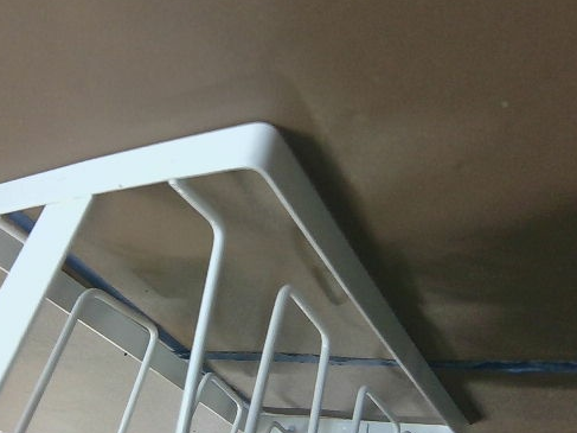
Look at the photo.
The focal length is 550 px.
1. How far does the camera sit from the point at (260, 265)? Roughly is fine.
8 inches
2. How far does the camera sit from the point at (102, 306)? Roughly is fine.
10 inches
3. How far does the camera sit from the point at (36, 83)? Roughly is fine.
6 inches
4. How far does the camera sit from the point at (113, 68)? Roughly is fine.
5 inches
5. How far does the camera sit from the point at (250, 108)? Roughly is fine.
5 inches
